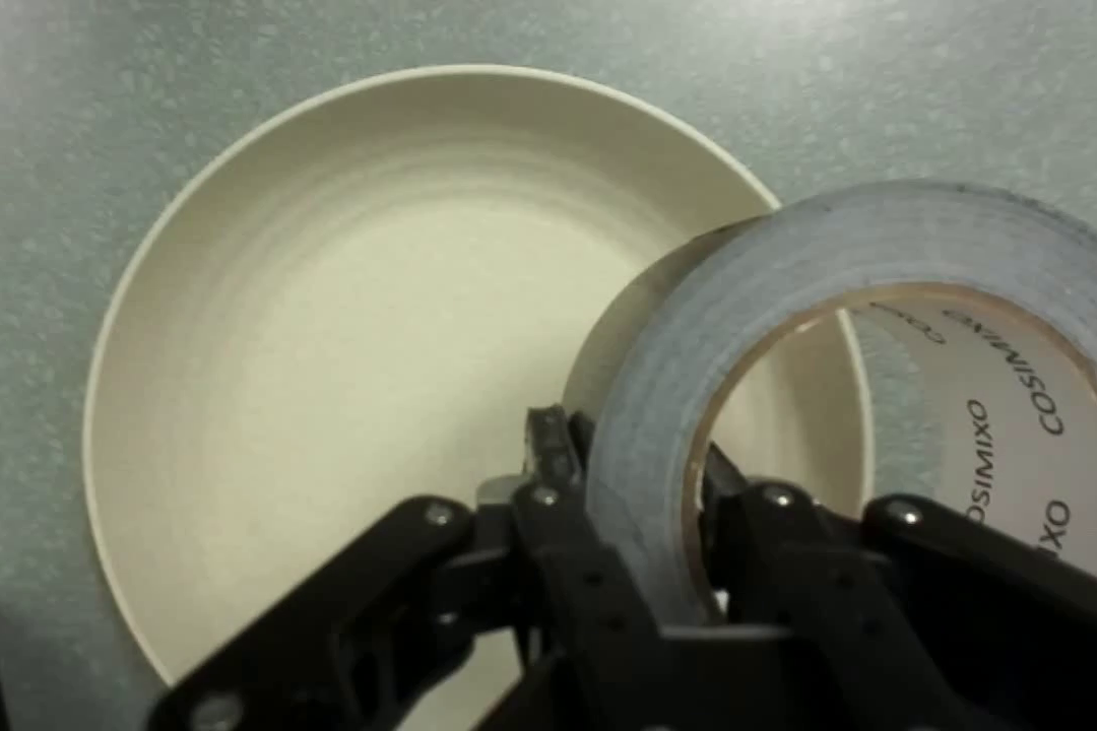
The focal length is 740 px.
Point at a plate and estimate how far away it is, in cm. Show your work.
Pixel: (376, 275)
Opposite edges: (90, 514), (652, 106)
Size in the image = √((652 - 90)² + (514 - 106)²) = 694 px
True size ≈ 22.4 cm
Distance from the camera = focal length × true size / size in the image = 740 × 22.4 / 694 = 23.9 cm
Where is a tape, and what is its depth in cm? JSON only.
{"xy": [972, 270], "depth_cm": 13.1}
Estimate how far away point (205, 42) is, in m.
0.259
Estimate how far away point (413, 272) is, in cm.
26.3
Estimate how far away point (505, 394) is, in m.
0.269
